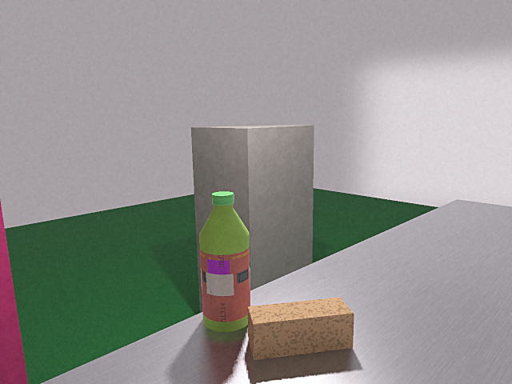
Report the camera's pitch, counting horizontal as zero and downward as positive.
11°
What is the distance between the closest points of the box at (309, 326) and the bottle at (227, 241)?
3 cm
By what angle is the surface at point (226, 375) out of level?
0°
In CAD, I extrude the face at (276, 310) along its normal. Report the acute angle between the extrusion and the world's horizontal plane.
90°
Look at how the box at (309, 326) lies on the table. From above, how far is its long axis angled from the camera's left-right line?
10°
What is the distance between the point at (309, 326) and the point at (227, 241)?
15 cm
